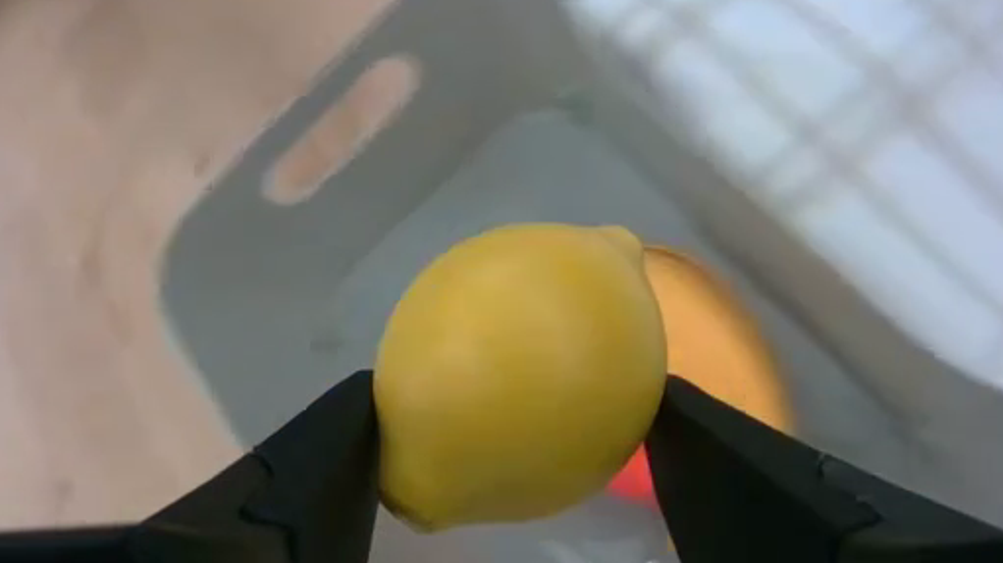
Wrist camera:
Q1. I'm curious how wide the lemon is. I need it in cm. Leave out the unit.
A1. 3.7

